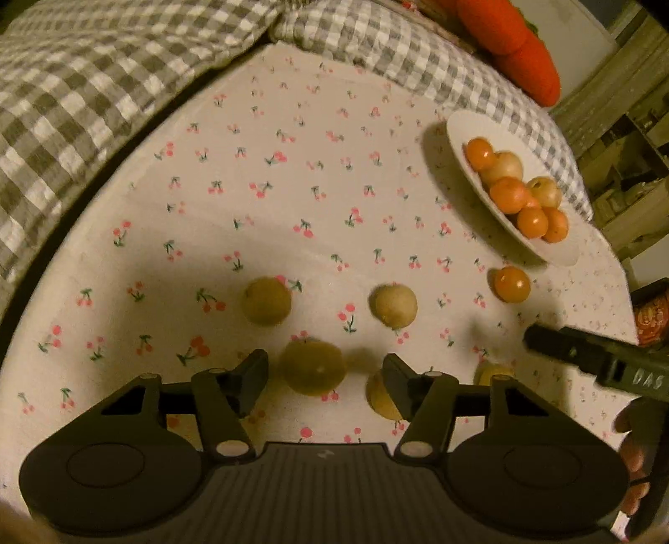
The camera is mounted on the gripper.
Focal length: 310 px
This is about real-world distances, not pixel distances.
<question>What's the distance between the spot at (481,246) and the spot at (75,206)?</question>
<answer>Around 329 mm.</answer>
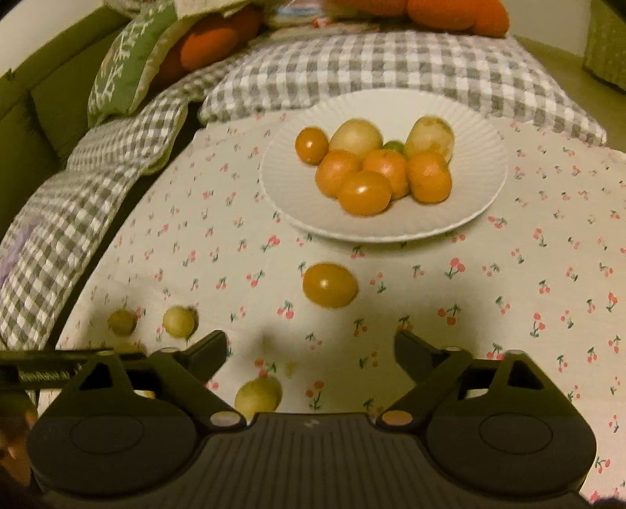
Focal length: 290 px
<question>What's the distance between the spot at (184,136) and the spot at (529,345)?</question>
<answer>Around 517 mm.</answer>
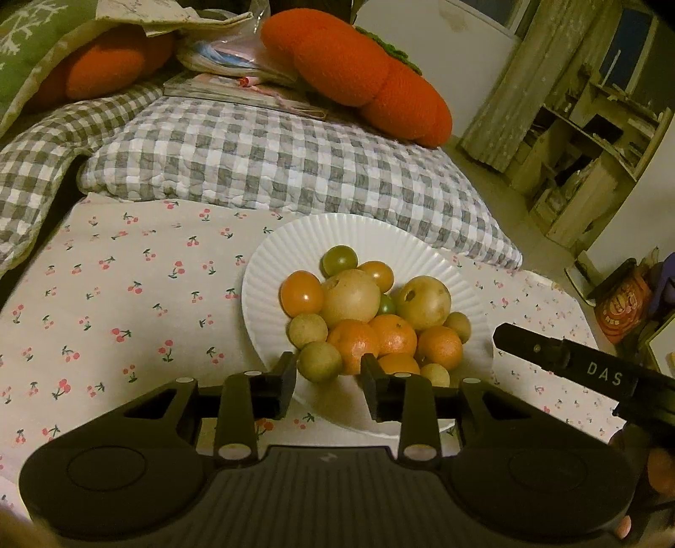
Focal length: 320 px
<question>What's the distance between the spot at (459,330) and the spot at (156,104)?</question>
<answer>Around 449 mm.</answer>
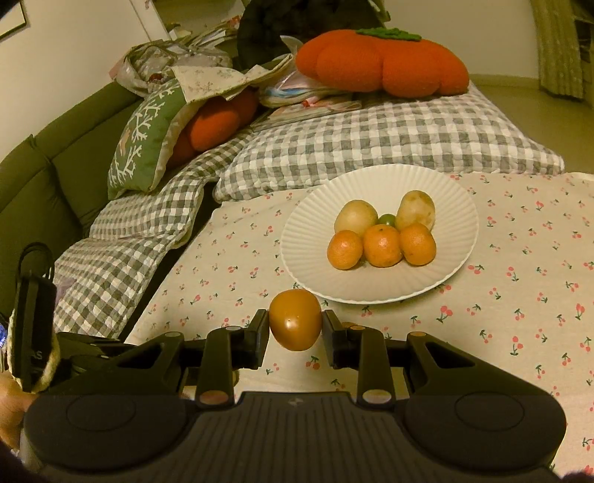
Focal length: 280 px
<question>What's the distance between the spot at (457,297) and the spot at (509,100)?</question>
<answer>Around 1940 mm.</answer>
